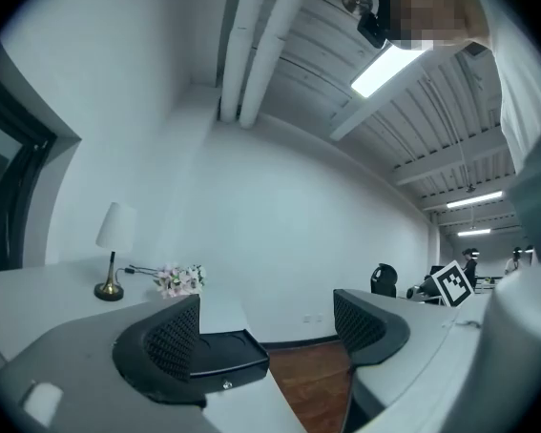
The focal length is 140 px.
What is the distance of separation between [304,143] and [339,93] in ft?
2.433

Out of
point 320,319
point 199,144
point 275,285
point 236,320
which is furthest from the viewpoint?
point 320,319

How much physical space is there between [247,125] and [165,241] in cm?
139.0

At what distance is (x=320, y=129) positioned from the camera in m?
1.630

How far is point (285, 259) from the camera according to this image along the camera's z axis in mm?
1372

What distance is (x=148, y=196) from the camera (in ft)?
2.872

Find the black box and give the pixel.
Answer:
(228, 354)

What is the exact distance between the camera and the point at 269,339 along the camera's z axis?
121.3cm

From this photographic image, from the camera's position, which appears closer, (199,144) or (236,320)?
(236,320)

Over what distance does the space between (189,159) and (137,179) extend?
44.7cm

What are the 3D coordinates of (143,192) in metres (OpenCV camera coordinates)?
(-0.961, -0.189, 0.865)

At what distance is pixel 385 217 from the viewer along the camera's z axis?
199.5 cm

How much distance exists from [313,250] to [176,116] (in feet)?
6.199

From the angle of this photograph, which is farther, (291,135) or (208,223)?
(291,135)

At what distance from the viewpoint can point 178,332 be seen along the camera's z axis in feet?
0.178

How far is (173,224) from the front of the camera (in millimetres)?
1036

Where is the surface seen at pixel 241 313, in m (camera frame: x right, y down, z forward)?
(-0.139, 0.484, 0.627)

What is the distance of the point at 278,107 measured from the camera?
58.04 inches
